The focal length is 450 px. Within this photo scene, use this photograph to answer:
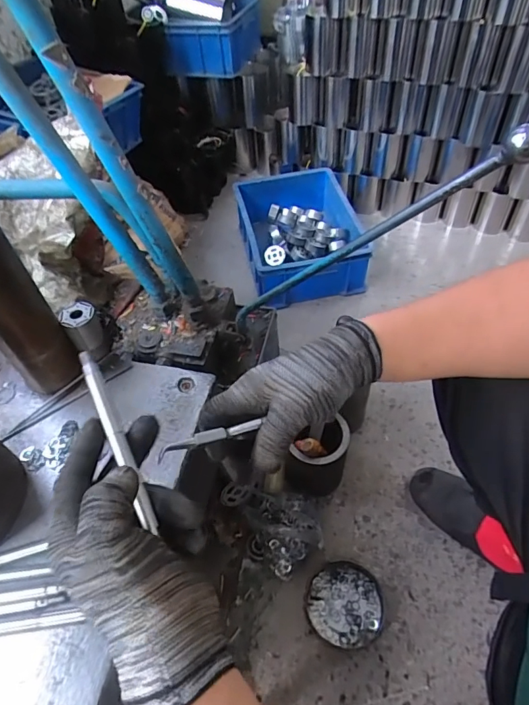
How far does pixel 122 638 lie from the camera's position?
0.24 metres

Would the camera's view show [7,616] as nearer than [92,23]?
Yes

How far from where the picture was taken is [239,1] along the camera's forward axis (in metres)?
1.36

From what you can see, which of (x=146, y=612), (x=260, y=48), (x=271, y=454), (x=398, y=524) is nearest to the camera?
(x=146, y=612)

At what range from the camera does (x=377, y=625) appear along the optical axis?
2.391 ft

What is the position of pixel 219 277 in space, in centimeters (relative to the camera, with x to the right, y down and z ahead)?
(-13.4, -22.4, 134.8)

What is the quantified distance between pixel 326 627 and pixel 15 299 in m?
0.67

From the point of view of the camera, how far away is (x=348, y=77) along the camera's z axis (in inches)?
46.06

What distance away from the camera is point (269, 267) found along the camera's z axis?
1.10 metres

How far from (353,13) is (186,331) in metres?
0.94

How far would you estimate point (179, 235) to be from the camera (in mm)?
1384

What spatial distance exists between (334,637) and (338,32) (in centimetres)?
129.8

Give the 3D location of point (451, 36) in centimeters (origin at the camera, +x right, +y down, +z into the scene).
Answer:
(41.9, -71.0, 101.1)

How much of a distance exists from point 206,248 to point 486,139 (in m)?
0.80

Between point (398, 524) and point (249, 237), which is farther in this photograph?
point (249, 237)

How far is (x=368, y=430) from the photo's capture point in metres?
0.95

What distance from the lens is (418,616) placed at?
73.6 centimetres

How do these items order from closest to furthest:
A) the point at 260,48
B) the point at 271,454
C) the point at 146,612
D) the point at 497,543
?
the point at 146,612
the point at 271,454
the point at 497,543
the point at 260,48

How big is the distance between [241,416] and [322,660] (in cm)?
55.3

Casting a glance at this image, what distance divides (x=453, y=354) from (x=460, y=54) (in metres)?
0.97

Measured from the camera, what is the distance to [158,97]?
135.4 centimetres

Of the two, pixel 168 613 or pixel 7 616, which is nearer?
pixel 168 613

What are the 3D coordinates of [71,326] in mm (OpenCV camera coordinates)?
(-210, -29, 491)
